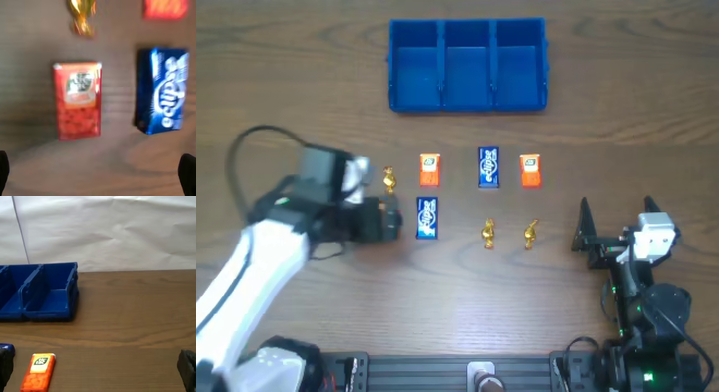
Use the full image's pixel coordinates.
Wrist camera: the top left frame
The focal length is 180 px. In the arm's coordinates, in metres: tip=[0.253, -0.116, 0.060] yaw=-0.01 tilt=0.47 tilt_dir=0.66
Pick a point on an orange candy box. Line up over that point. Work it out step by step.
Orange candy box: at (78, 100)
Spot straight below the gripper: (68, 127)
Gap right in the picture ≈ 0.009 m
Gap up in the picture ≈ 0.024 m
Picture right, in the arm's axes = (cos(yaw), sin(yaw)) = (cos(-0.01), sin(-0.01)) = (1.000, -0.010)
Picture up, in the arm's axes = (-sin(yaw), cos(yaw)) = (0.010, 1.000)
Move = gap right · picture right + gap up · picture up = 0.009 · (1.000, -0.010) + 0.024 · (0.010, 1.000) = (0.009, 0.024) m
Target = tip + move = (0.253, -0.116) + (0.009, 0.024) = (0.262, -0.092) m
Length of the move = √(0.009² + 0.024²) = 0.026 m
Lined up already (within 0.02 m)? 0.026 ≥ 0.02, so no
